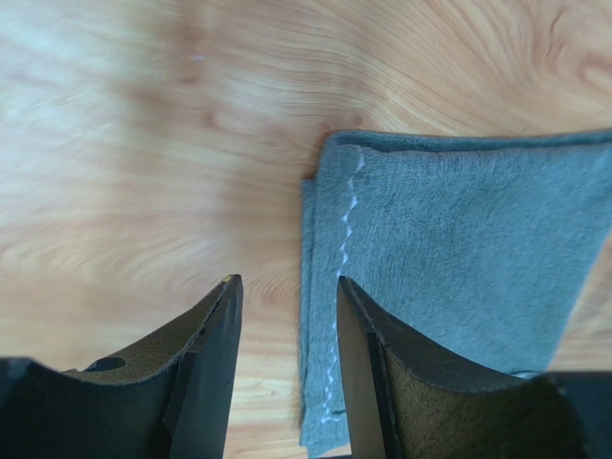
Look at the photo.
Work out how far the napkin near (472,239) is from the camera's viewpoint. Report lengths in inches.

11.8 inches.

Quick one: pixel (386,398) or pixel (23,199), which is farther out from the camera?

Pixel (23,199).

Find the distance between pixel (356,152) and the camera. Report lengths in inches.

8.9 inches.

